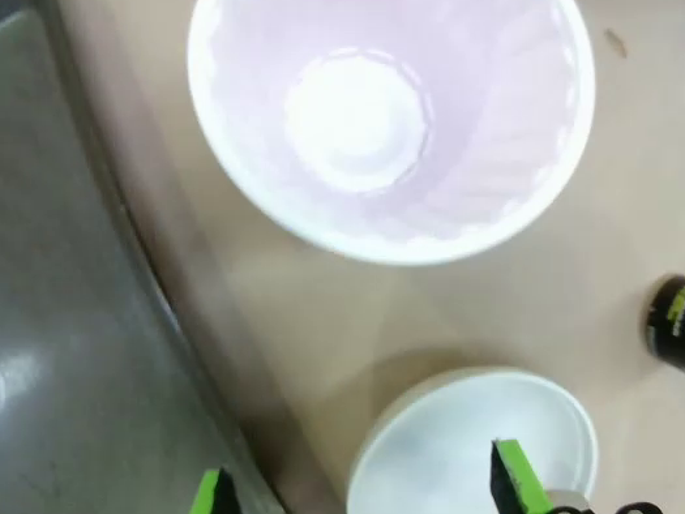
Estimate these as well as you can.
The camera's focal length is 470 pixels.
How far does the spot at x=660, y=213 lie from the point of view of this shot in inches? Answer: 8.8
What's the depth of the spot at x=298, y=157 in this frame in inches? Answer: 8.0
From this vantage point, how far off is the spot at x=0, y=351 in inches? Answer: 7.7
